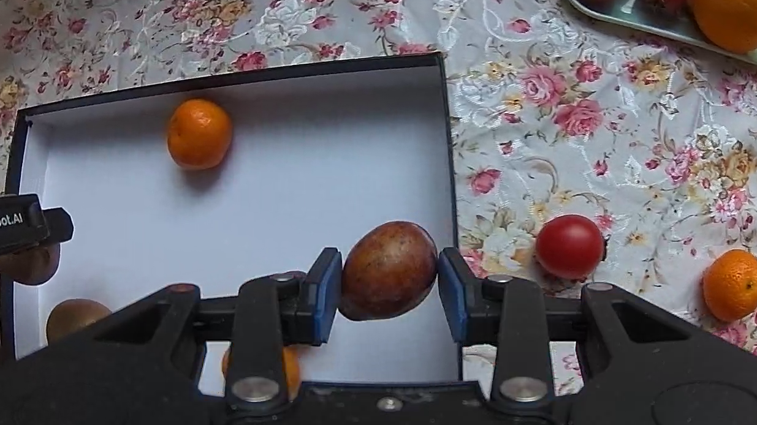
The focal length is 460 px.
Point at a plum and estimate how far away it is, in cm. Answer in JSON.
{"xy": [388, 274], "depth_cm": 12.3}
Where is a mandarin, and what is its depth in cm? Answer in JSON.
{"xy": [201, 130], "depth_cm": 24.3}
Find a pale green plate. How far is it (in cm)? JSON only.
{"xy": [626, 11], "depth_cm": 26.4}
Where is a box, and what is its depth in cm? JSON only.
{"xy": [341, 149], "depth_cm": 26.1}
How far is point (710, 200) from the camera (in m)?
0.224
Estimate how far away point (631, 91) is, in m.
0.251
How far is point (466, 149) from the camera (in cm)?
25.5
